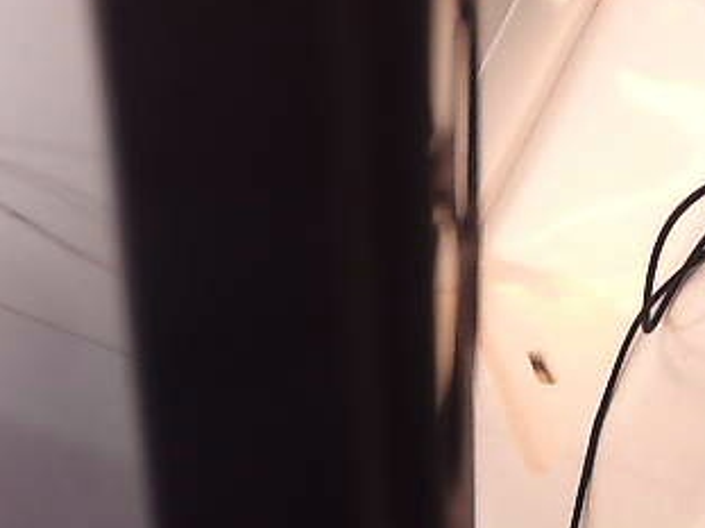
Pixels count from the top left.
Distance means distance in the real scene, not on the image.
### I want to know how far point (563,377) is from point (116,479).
The distance is about 81.0 centimeters.

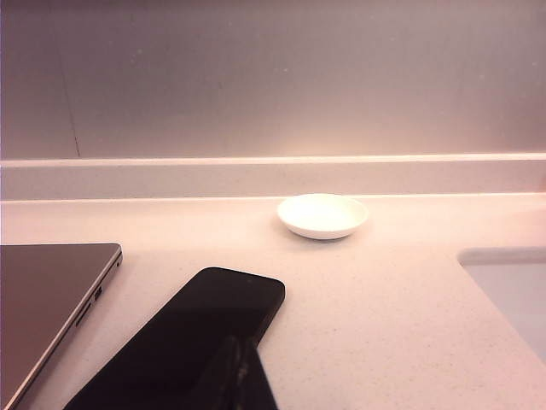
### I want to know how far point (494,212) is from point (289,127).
The distance is about 27.9 centimeters.

